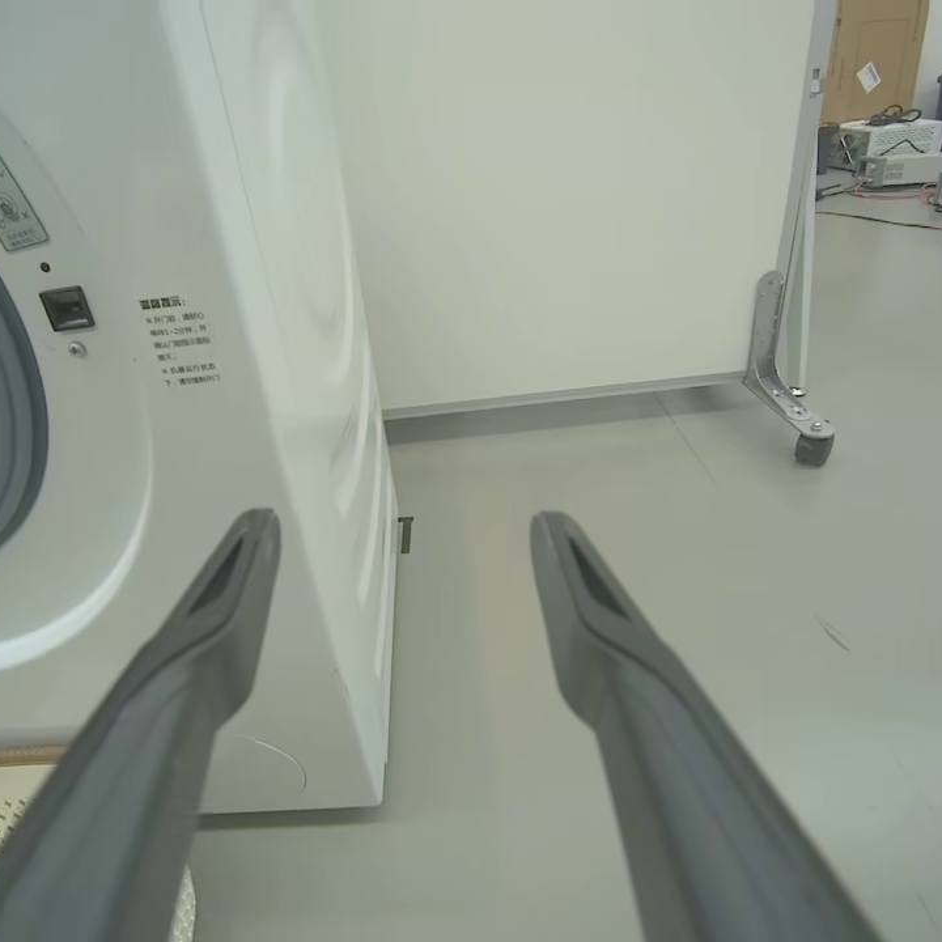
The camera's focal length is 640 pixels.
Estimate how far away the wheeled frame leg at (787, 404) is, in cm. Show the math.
Real span: about 24.3 cm
Edge pixels: (755, 303), (807, 465)
Span in the image = sqrt((807 - 755)^2 + (465 - 303)^2) = 170 px
Distance from the camera = focal length * real span / span in the image = 640 * 24.3 / 170 = 91.5 cm
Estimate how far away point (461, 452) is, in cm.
100.7
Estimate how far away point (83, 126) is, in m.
0.256
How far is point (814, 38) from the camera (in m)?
0.724
